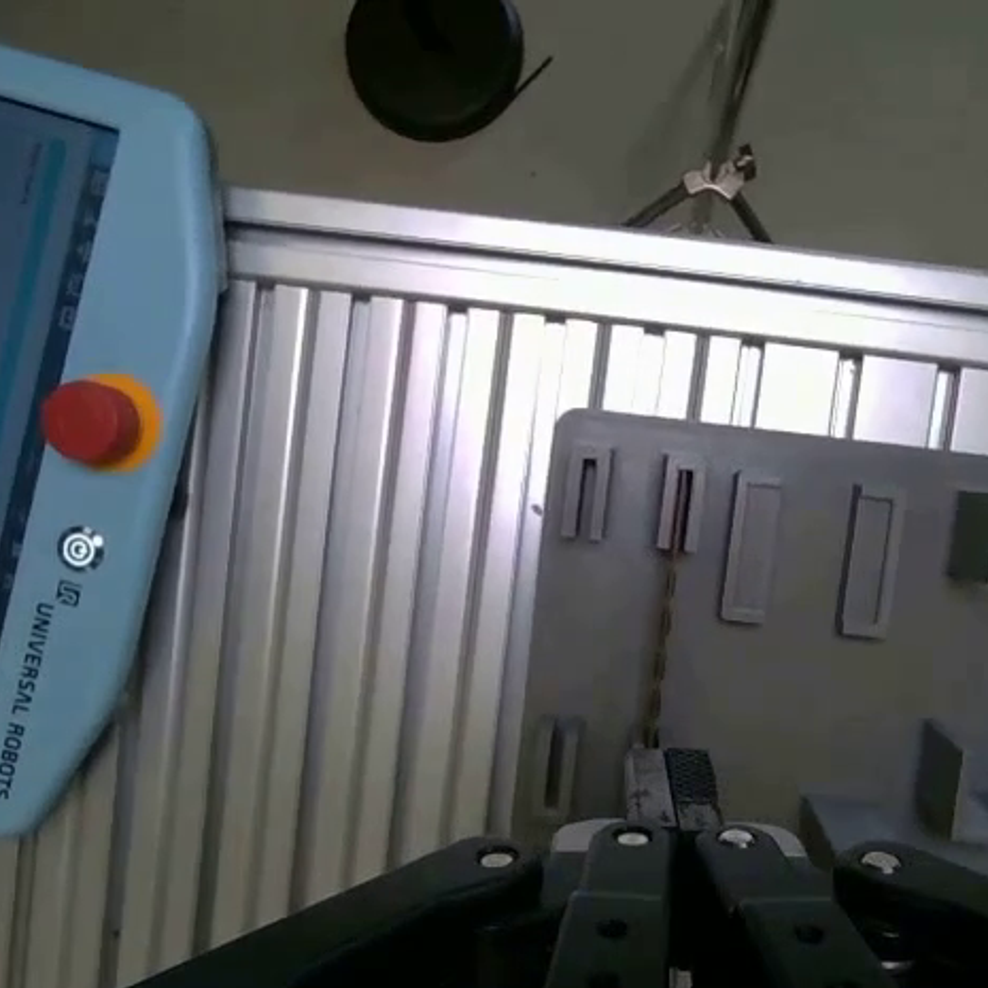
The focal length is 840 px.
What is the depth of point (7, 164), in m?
0.307
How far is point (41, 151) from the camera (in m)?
0.306
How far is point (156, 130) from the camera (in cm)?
30.2
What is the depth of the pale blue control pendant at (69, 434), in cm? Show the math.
True size ~ 26.8 cm
Endpoints: (69, 64), (69, 780)
Size in the image = 780 - 64 = 716 px
Distance from the camera = focal length * true size / size in the image = 840 * 26.8 / 716 = 31.4 cm
